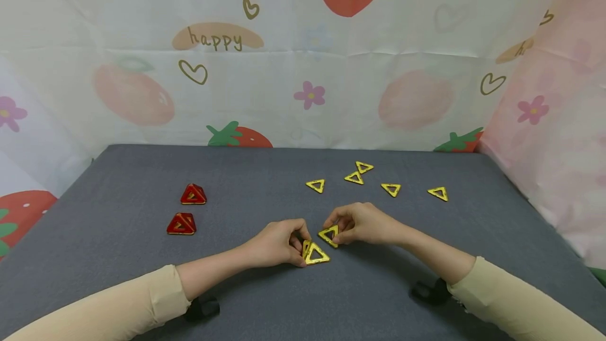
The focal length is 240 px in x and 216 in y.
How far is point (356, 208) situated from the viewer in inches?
15.93

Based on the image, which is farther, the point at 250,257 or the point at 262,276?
the point at 262,276

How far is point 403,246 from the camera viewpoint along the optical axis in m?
0.364

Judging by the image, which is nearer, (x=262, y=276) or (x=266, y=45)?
(x=262, y=276)

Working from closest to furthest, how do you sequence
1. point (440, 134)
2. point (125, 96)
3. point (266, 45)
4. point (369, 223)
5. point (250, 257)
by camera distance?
point (250, 257)
point (369, 223)
point (266, 45)
point (125, 96)
point (440, 134)

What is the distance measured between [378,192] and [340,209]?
0.164 meters

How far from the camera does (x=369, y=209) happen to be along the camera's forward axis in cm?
40.0

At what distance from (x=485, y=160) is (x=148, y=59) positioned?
83.1cm

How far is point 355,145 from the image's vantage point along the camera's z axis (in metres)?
0.651

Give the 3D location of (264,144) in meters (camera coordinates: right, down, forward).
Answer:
(-0.110, -0.077, 0.641)

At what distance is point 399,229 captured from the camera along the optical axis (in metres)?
0.366

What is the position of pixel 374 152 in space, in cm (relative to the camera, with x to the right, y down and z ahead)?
(18.5, -5.4, 65.5)

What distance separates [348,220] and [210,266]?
0.790 ft

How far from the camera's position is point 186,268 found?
0.997 ft

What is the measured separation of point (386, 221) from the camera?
1.243 ft

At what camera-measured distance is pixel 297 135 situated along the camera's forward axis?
0.625 metres

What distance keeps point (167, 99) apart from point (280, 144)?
0.907 feet

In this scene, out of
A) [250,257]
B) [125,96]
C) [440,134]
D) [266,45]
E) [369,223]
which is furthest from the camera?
[440,134]

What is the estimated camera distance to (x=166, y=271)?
296 millimetres

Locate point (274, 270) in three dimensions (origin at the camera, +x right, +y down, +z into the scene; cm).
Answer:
(-5.3, 18.5, 40.7)

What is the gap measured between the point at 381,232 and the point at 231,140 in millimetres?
442

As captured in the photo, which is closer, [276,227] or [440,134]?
[276,227]

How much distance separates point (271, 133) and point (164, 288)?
16.81 inches
